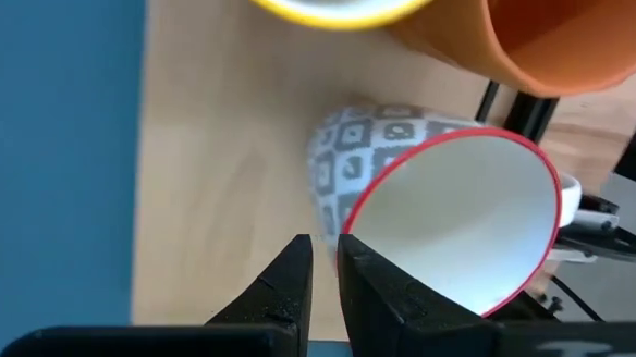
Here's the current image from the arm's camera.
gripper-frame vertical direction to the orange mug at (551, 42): Up
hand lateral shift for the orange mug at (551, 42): Right: 9.7 cm
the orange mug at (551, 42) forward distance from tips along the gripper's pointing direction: 6.8 cm
